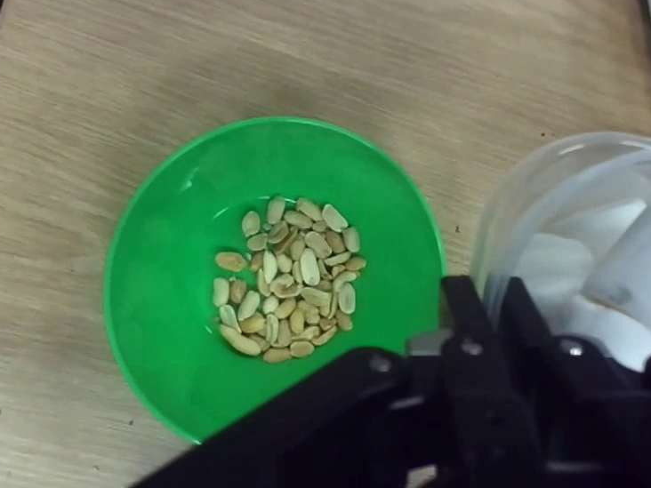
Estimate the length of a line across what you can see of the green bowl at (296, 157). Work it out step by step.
True span ≈ 15.8 cm
Edge pixels: (107, 330), (419, 192)
Apparent span = √((419 - 107)² + (330 - 192)²) = 341 px
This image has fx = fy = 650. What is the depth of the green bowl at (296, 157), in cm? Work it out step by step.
Distance from the camera = focal length · true span / apparent span = 650 · 15.8 / 341 = 30.1 cm
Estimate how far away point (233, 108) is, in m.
0.345
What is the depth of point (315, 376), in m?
0.117
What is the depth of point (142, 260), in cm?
28.3
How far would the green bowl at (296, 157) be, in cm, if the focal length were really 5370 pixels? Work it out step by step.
Distance from the camera = focal length · true span / apparent span = 5370 · 15.8 / 341 = 248.8 cm
